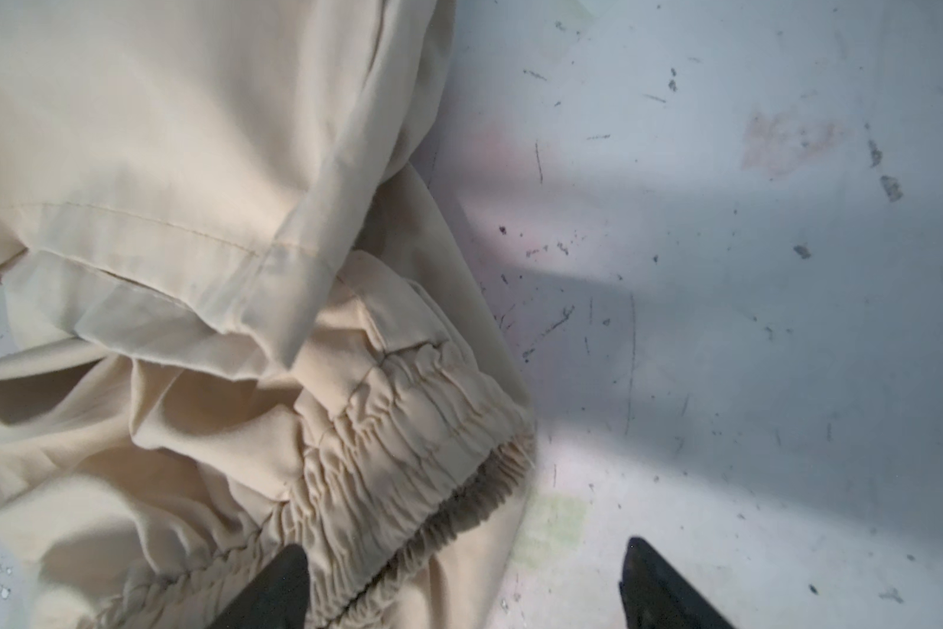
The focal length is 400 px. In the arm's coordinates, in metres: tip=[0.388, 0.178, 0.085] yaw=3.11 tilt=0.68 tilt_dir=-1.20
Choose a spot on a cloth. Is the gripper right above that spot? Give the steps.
Cloth: at (150, 133)
Where the gripper would land: (500, 497)
Error right in the picture ≈ -0.103 m
Error up in the picture ≈ 0.117 m
Picture right, in the arm's axes = (cos(yaw), sin(yaw)) = (cos(3.11), sin(3.11)) = (-1.000, 0.032)
Picture up, in the arm's axes = (-sin(yaw), cos(yaw)) = (-0.032, -1.000)
Move = error right × picture right + error up × picture up = -0.103 × (-1.000, 0.032) + 0.117 × (-0.032, -1.000) = (0.099, -0.120) m
Goal = tip + move = (0.388, 0.178) + (0.099, -0.120) = (0.487, 0.058) m
Length of the move = √(0.099² + (-0.120)²) = 0.156 m
Lined up (within 0.02 m)? 0.156 ≥ 0.02, so no
